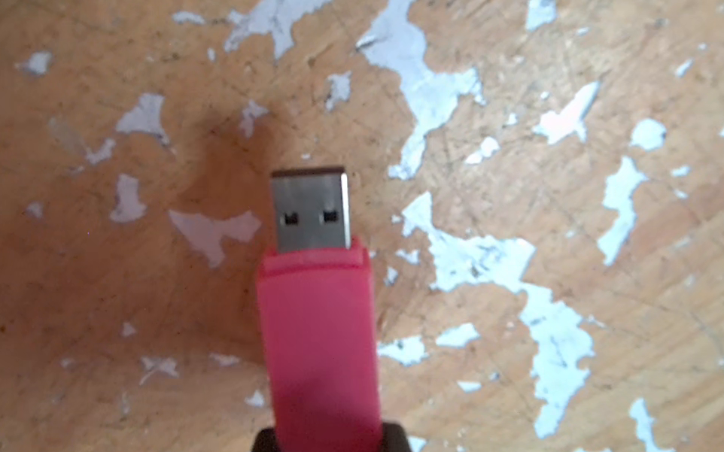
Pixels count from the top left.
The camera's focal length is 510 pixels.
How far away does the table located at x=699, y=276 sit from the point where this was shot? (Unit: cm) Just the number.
12.0
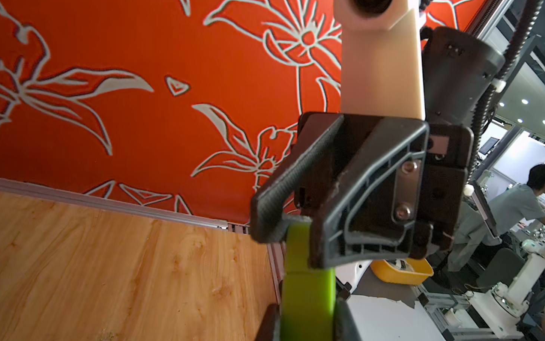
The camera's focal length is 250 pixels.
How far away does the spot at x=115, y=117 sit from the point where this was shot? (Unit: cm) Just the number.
55.6
